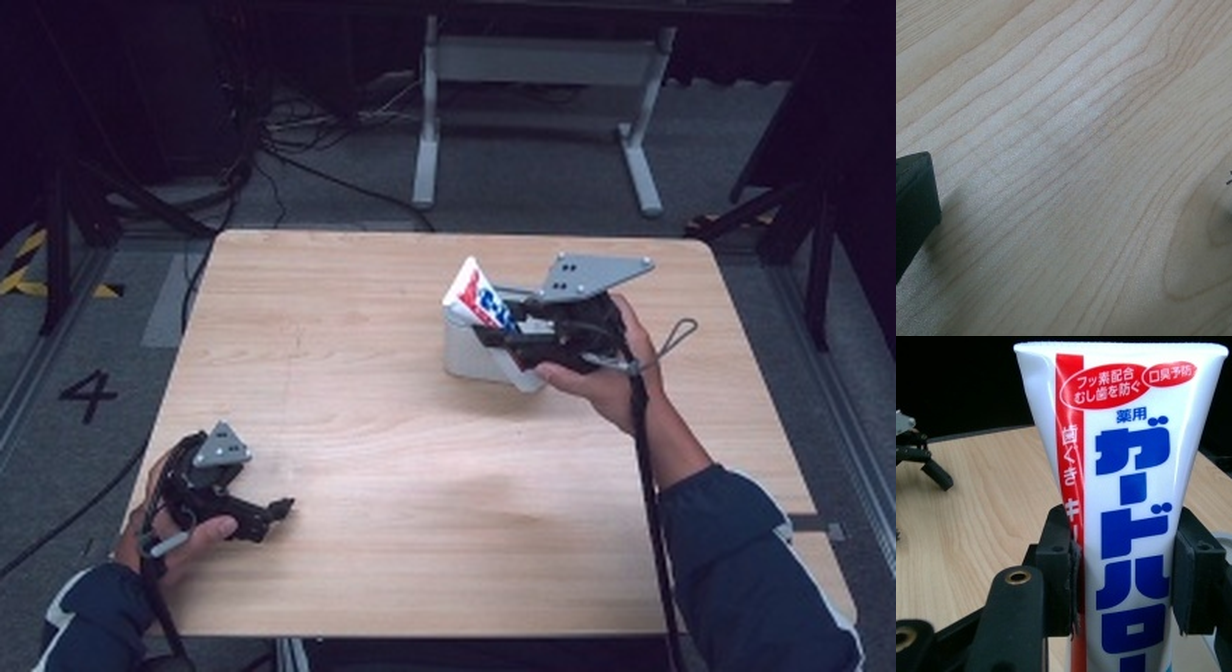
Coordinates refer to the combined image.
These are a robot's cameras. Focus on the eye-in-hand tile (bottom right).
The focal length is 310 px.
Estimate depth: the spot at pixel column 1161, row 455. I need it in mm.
Close to 74 mm.
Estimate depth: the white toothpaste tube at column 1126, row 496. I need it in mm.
Close to 76 mm.
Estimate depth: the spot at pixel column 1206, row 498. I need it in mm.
Close to 426 mm.
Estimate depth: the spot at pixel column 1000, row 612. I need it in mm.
Close to 58 mm.
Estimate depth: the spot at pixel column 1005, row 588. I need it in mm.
Close to 65 mm.
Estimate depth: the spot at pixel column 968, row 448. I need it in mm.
Close to 471 mm.
